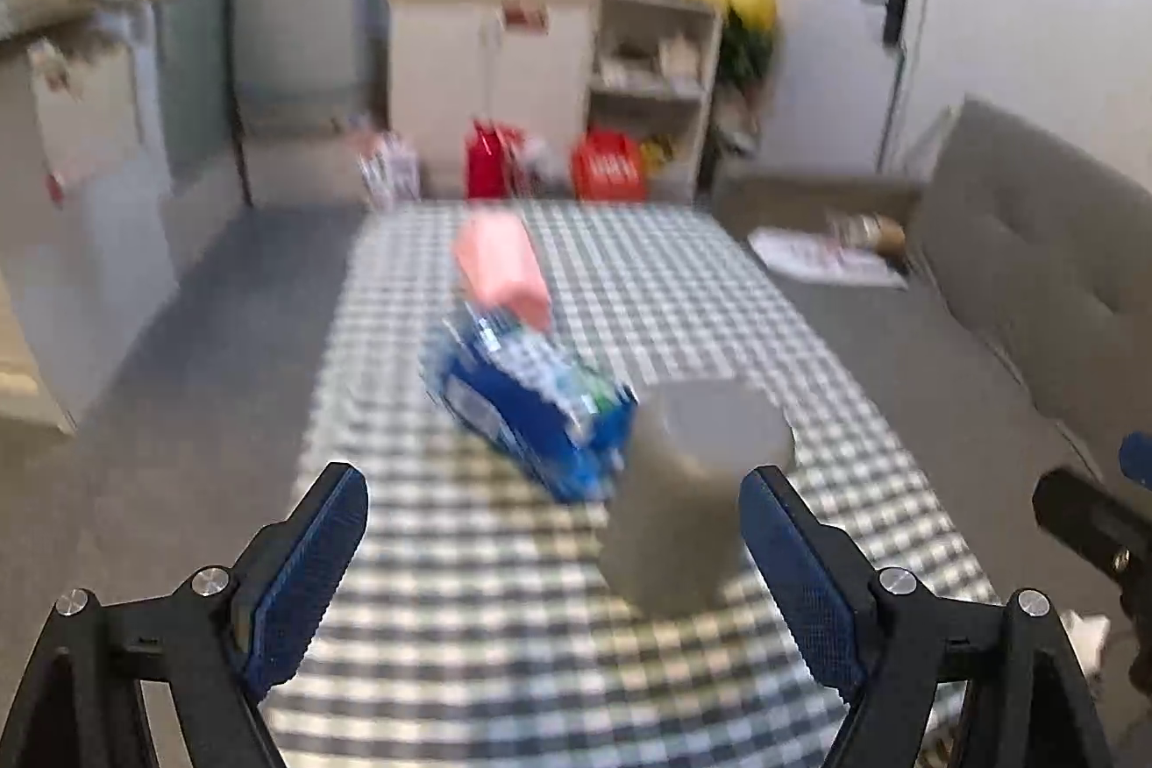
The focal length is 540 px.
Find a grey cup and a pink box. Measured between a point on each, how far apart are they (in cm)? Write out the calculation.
Grey cup: pixel (686, 498), depth ~ 18.7 cm
Pink box: pixel (502, 270), depth ~ 38.3 cm
Gap in the image plane ~ 13.3 cm
Depth gap = 38.3 - 18.7 = 19.6 cm
Straight-line distance = sqrt(gap in the image plane**2 + depth gap**2) = sqrt(13.3**2 + 19.6**2) = 23.7 cm
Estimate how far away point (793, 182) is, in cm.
106.1
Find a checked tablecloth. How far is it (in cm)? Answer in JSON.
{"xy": [537, 673], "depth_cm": 20.1}
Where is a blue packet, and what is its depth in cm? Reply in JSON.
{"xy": [529, 401], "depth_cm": 26.1}
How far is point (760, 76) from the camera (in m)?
1.968
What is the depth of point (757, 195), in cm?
107.7
